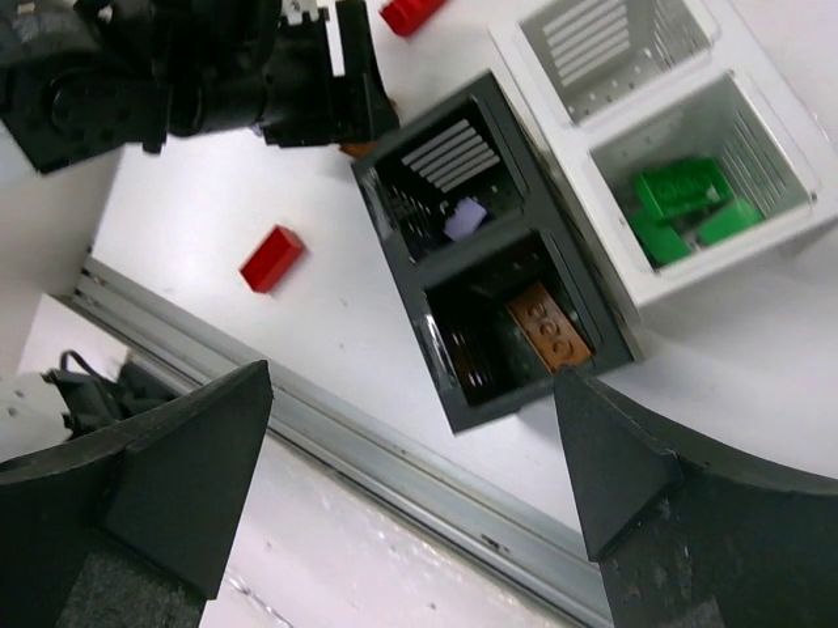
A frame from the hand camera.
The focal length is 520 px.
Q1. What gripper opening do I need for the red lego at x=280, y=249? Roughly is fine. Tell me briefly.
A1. I'd estimate 4 cm.

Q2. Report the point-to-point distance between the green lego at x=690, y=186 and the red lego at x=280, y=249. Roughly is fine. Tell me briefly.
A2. They're about 36 cm apart.

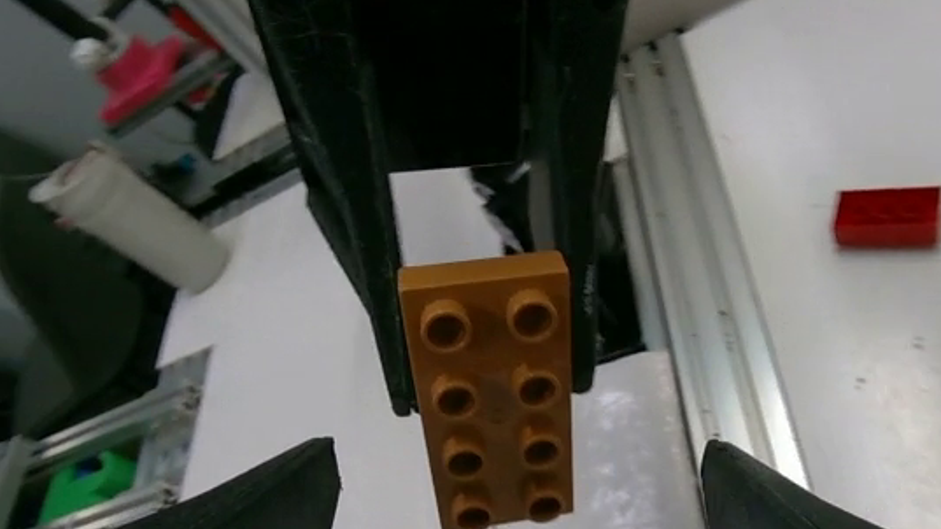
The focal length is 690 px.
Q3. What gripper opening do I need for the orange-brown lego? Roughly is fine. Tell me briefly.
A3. I'd estimate 3 cm.

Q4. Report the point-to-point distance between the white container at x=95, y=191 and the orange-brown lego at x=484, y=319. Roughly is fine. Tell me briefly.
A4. They're about 77 cm apart.

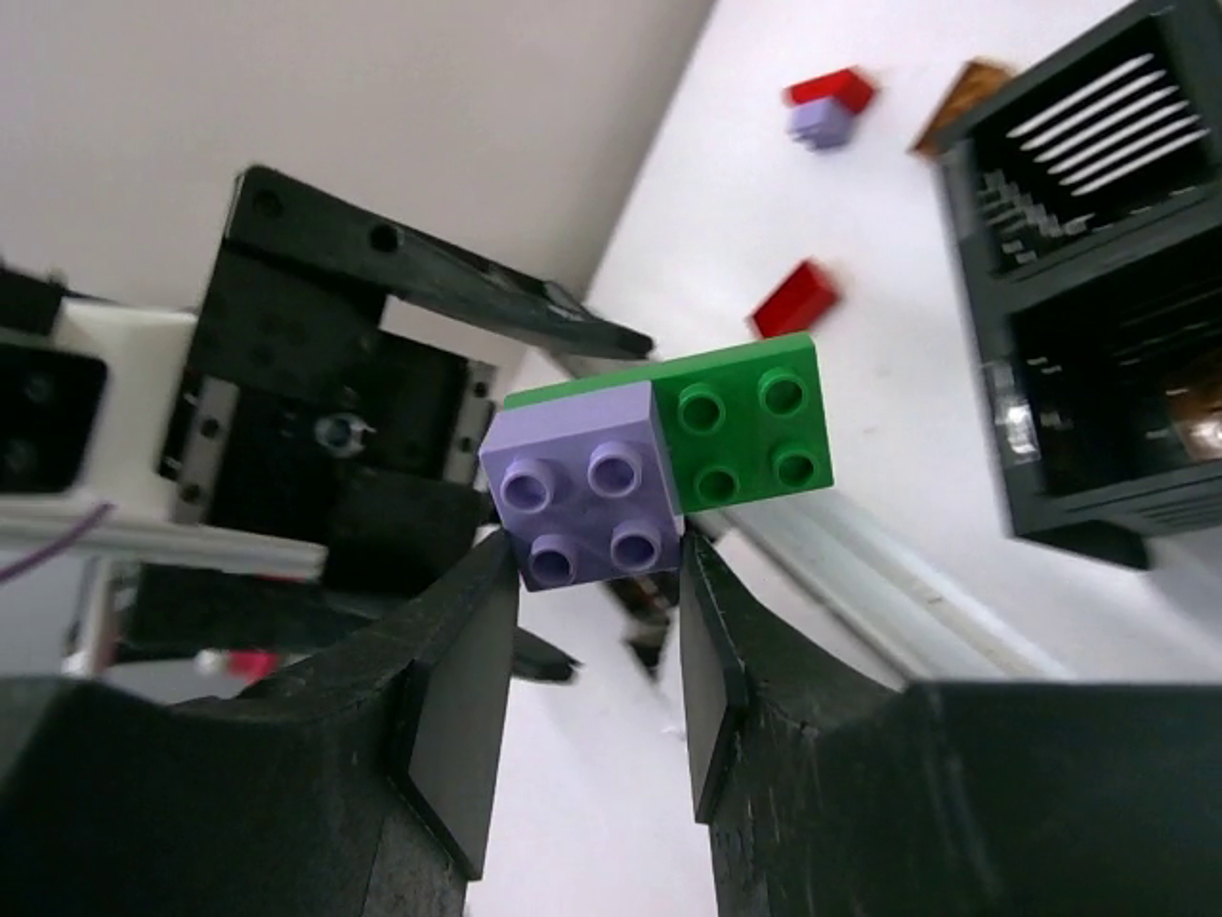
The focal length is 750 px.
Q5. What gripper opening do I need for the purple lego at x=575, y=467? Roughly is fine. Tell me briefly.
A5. I'd estimate 3 cm.

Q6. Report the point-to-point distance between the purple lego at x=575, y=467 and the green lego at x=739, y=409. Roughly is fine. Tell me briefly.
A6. They're about 4 cm apart.

